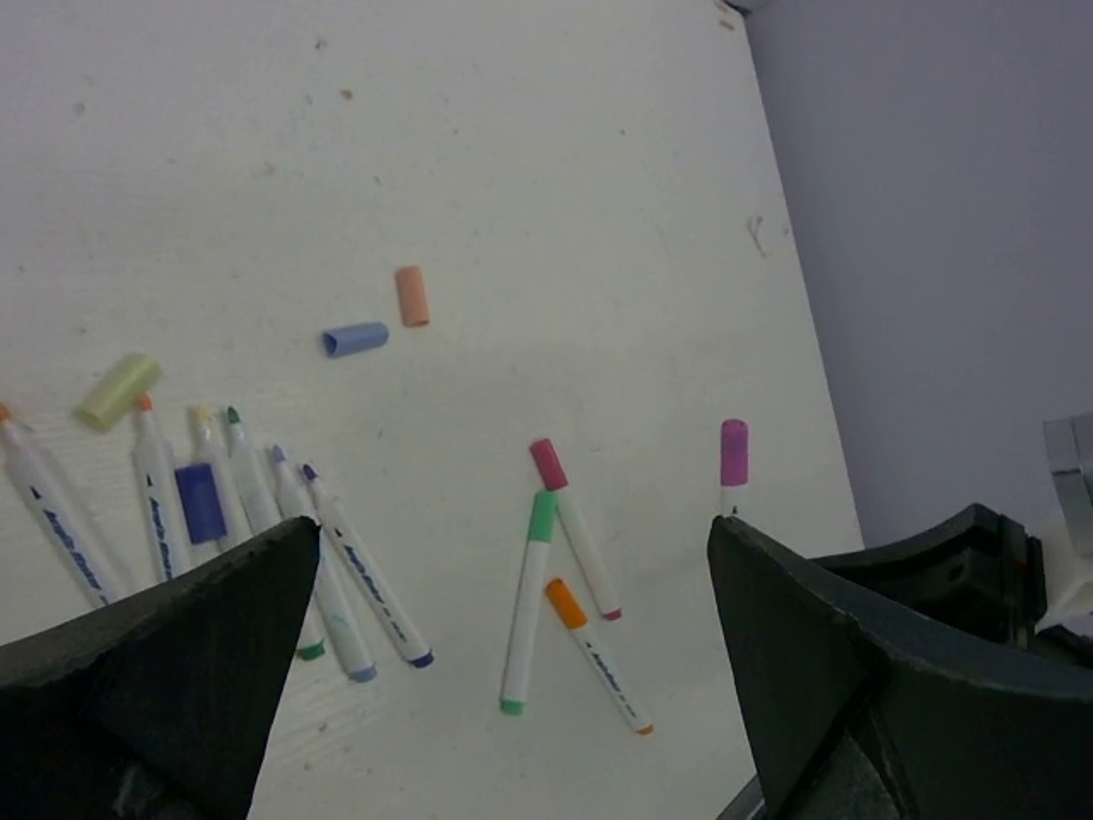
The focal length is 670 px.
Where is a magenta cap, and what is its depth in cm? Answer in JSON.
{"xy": [540, 448], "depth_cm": 39.9}
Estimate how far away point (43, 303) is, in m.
0.242
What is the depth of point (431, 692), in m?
0.327
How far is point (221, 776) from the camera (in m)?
0.101
